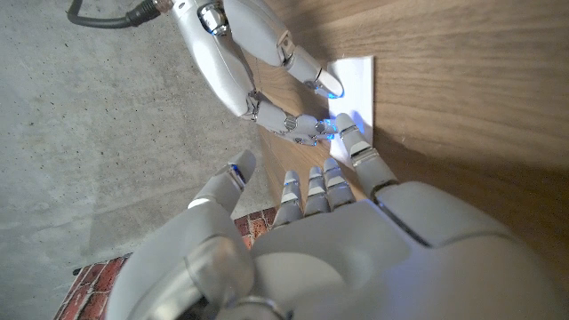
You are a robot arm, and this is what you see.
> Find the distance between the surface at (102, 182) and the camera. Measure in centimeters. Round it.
Looks like 78 centimeters.
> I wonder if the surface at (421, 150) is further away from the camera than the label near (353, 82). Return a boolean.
False
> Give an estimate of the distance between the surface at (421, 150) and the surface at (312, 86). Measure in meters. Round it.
0.11 meters
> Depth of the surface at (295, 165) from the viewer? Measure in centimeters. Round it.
I'd estimate 43 centimeters.
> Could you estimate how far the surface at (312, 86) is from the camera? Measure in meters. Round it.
It's roughly 0.20 meters from the lens.
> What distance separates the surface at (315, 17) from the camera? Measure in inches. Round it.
The depth is 9 inches.
